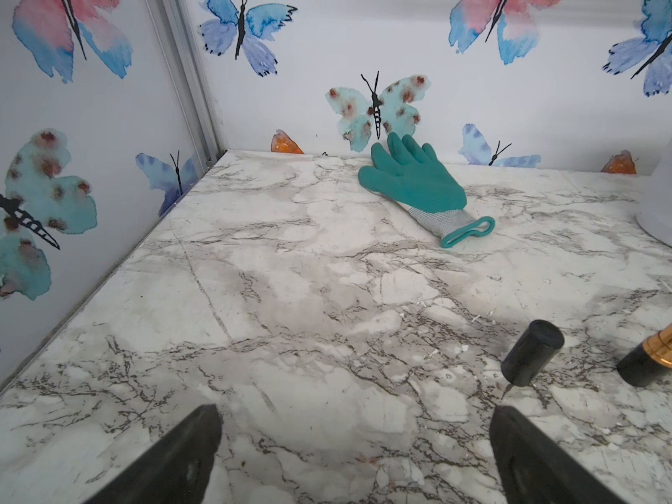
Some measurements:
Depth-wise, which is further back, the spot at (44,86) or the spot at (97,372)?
The spot at (44,86)
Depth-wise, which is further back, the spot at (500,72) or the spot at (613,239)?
The spot at (500,72)
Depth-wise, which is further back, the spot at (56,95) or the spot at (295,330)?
The spot at (56,95)
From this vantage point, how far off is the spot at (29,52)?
10.4 inches
